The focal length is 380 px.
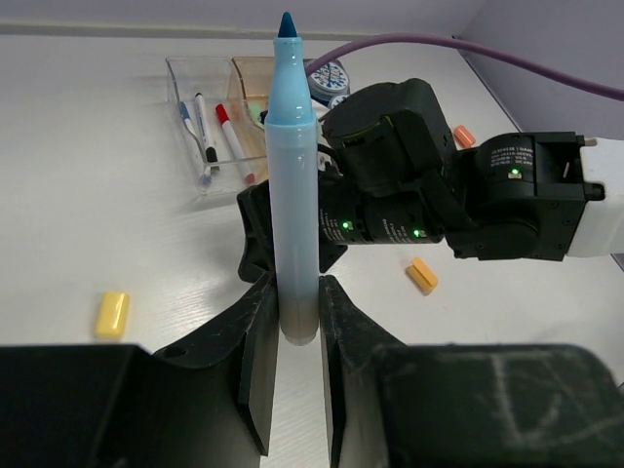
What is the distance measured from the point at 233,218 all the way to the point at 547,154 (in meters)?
0.318

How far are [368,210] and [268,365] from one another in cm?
22.3

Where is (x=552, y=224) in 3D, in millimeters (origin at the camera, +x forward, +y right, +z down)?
(227, 143, -9)

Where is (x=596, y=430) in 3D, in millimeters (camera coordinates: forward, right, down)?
(31, 23, 16)

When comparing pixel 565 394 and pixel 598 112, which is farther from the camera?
pixel 598 112

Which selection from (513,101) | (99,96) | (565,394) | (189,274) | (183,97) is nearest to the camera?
(565,394)

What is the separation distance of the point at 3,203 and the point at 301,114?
39.6 cm

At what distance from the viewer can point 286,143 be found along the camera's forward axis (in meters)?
0.105

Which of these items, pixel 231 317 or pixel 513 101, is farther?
pixel 513 101

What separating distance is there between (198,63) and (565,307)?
0.626m

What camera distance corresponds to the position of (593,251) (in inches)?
9.14

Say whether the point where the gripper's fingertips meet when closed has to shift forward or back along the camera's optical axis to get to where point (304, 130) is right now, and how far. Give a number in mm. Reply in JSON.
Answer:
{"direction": "back", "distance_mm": 45}

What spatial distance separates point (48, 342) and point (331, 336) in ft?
1.112

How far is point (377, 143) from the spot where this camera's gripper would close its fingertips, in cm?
11.7

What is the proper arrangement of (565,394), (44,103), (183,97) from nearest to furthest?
(565,394)
(44,103)
(183,97)

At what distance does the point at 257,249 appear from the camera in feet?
1.127

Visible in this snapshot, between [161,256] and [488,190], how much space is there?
0.314 metres

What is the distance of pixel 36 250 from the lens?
13.98 inches

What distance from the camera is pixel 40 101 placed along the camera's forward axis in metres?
0.430

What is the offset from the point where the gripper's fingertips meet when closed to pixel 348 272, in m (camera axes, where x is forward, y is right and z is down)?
(0.314, 0.047, 0.024)

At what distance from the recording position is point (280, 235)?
12.1 centimetres

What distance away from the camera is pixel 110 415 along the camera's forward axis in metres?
0.031

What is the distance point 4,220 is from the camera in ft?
1.172

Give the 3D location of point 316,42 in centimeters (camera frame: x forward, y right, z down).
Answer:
(67.3, 0.3, -35.0)

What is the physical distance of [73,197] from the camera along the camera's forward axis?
39.1 centimetres

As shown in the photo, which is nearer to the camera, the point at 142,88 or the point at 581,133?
the point at 142,88

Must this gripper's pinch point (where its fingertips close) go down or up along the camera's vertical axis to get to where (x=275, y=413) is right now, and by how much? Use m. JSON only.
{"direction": "down", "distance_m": 0.024}
